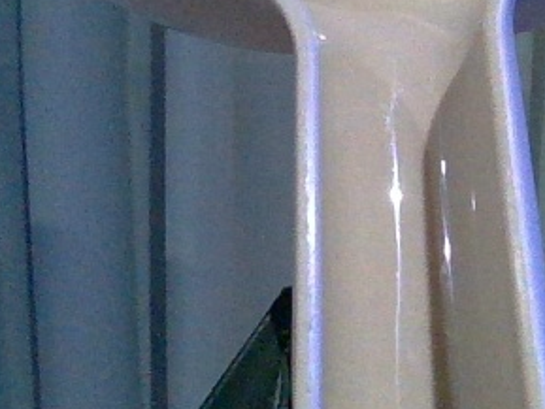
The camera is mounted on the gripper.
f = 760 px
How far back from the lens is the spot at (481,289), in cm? 8.3 cm
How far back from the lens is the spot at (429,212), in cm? 9.8 cm
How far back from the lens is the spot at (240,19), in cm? 11.3 cm
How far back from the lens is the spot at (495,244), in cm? 8.1 cm
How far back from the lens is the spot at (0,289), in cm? 78.0 cm
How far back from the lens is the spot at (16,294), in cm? 78.4 cm
